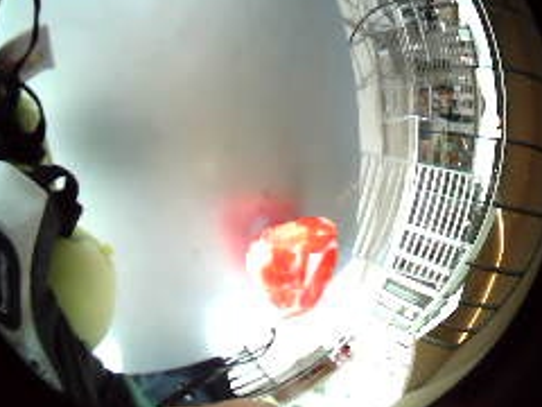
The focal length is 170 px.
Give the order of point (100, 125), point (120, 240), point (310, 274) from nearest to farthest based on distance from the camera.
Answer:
point (100, 125) < point (120, 240) < point (310, 274)

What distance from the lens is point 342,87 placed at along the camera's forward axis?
195mm

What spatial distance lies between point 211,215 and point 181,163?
0.05 metres

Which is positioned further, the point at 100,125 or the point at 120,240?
the point at 120,240

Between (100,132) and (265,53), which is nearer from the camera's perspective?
(100,132)

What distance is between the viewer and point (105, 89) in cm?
5.7

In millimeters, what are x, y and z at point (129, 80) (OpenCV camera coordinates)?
(-89, -75, 65)

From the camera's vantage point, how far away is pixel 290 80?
0.463ft

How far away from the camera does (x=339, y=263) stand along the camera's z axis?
1.092 feet

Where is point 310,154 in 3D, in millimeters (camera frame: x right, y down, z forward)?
(45, -53, 186)

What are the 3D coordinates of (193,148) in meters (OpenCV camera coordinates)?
(-0.055, -0.038, 0.109)

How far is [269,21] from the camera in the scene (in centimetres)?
10.5

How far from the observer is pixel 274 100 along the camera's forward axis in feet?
0.45

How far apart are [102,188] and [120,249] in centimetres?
4.8

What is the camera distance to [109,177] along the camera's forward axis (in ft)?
0.26

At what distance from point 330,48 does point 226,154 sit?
208mm

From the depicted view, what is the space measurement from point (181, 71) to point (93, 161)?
8.7cm

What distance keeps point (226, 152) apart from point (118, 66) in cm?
10.2

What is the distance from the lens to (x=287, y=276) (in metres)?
0.13

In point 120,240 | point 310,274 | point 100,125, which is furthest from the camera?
point 310,274

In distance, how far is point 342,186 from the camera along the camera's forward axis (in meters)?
0.25

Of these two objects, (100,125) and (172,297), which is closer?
(100,125)

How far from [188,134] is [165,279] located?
122mm
